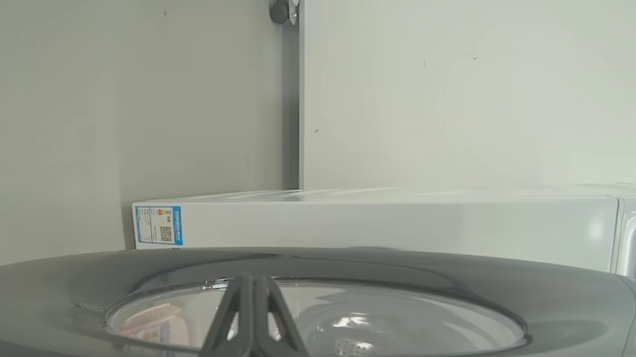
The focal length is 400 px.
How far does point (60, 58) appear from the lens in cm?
57.0

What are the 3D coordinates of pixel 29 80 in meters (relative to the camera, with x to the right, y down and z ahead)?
(-0.399, -0.140, 0.518)

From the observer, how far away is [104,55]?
25.25 inches

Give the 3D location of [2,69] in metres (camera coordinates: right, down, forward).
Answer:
(-0.413, -0.148, 0.482)

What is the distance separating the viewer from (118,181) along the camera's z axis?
64.6cm

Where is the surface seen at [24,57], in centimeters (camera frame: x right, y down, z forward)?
(-40.3, -17.2, 51.4)

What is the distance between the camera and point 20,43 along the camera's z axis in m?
0.510

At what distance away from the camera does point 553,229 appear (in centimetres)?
40.6

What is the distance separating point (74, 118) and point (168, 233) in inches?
9.08

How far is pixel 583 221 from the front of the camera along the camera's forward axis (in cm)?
40.0

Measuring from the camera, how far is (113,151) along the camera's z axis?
64.4cm

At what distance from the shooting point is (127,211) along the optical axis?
2.159ft

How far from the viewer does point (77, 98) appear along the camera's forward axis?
590 millimetres
